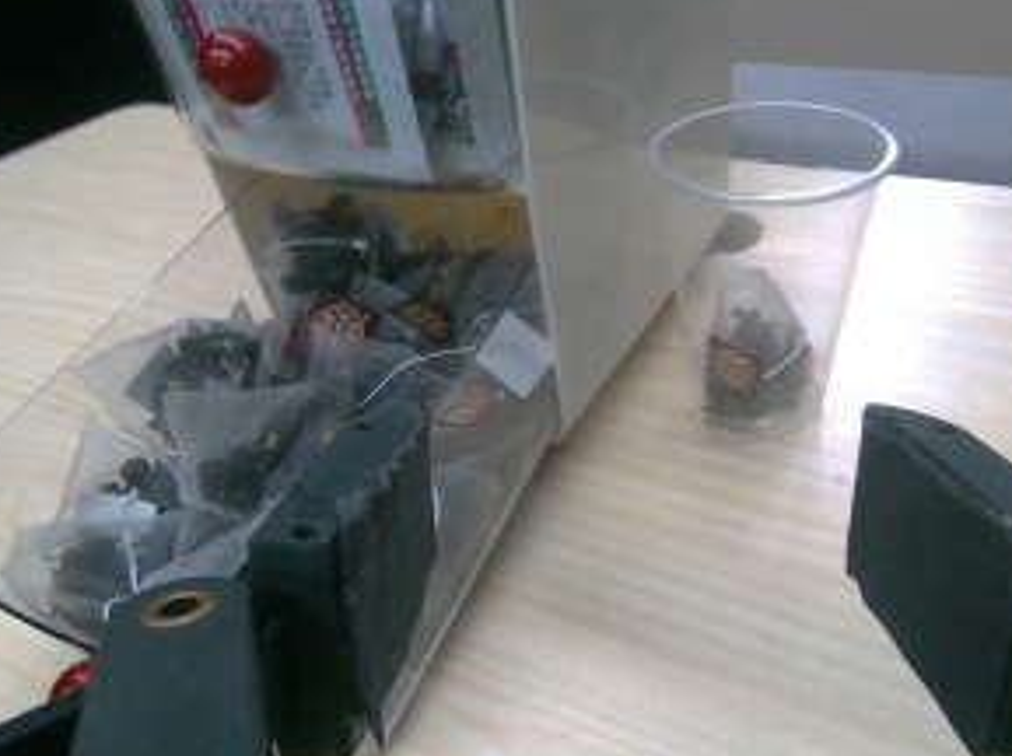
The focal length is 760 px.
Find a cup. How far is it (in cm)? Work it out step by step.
Pixel: (772, 166)
Edges: (766, 104), (815, 418)
Size in pixels = √((815 - 766)² + (418 - 104)²) = 318 px
Physical size ≈ 10.6 cm
Distance from the camera = focal length · physical size / size in pixels = 760 · 10.6 / 318 = 25.3 cm
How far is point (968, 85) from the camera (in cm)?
201.4
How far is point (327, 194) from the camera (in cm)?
24.2
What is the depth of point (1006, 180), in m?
1.601
